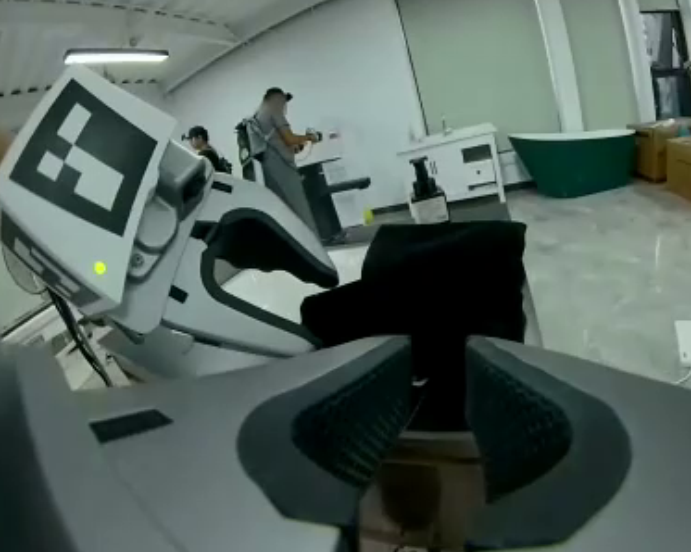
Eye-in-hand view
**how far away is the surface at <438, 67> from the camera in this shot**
approx. 243.9 cm

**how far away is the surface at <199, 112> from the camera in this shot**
approx. 408.8 cm

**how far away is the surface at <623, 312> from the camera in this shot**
approx. 87.6 cm

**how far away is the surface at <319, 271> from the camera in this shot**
approx. 21.9 cm

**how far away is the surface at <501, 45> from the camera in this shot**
approx. 200.3 cm

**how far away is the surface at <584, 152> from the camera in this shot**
approx. 163.0 cm

